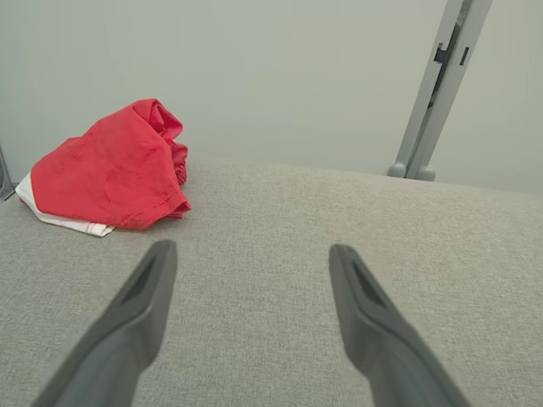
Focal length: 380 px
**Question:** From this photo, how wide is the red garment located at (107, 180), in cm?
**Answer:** Around 16.4 cm.

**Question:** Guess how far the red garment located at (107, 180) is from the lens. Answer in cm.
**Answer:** Around 37.9 cm.

